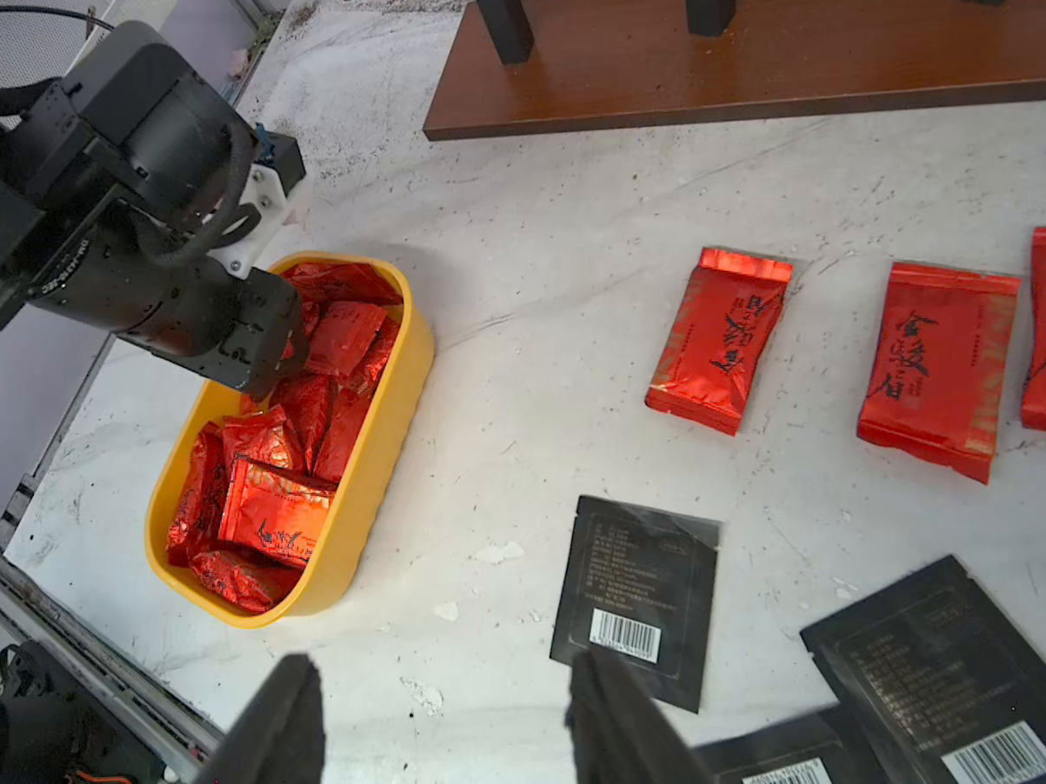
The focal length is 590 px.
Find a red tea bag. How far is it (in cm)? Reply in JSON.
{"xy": [738, 285], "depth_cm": 35.7}
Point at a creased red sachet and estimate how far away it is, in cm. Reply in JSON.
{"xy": [234, 571], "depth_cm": 38.3}
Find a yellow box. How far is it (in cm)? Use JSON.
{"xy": [332, 564], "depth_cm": 36.7}
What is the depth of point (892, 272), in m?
0.330
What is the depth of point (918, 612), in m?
0.274
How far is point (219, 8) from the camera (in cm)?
79.1
